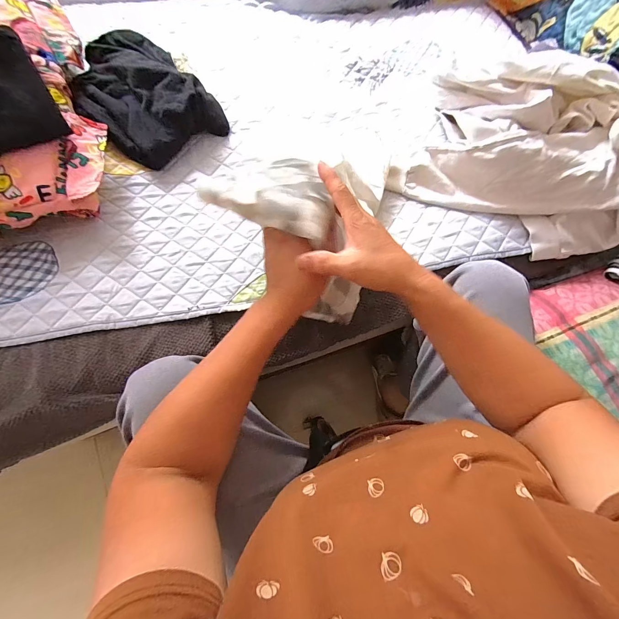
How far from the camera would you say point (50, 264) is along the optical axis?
506 millimetres

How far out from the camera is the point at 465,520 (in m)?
0.22

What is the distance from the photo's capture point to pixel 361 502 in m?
0.26

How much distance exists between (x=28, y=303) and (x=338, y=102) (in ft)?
2.27

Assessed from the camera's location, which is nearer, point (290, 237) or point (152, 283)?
point (290, 237)

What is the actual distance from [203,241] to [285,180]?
248mm

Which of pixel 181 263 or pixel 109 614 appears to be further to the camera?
pixel 181 263

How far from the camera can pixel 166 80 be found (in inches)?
22.02

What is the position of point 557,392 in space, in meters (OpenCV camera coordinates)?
(0.248, 0.082, 0.300)

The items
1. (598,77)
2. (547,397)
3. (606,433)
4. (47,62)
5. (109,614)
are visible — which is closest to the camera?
(109,614)

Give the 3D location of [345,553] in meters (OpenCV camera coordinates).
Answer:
(0.027, 0.183, 0.225)

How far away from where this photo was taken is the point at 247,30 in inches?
27.35

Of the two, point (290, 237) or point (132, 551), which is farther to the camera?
point (290, 237)

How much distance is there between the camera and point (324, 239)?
34.1cm

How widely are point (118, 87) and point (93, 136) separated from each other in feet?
0.48

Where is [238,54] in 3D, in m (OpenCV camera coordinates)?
(-0.159, -0.573, 0.675)

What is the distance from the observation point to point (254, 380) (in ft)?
1.09

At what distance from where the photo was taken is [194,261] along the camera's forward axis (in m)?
0.51

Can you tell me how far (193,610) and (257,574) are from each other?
48mm

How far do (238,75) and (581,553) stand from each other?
0.87m

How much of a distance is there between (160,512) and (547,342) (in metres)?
0.60

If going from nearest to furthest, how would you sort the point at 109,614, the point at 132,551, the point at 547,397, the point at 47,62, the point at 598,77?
the point at 109,614 < the point at 132,551 < the point at 547,397 < the point at 598,77 < the point at 47,62

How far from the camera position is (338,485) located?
0.28 metres
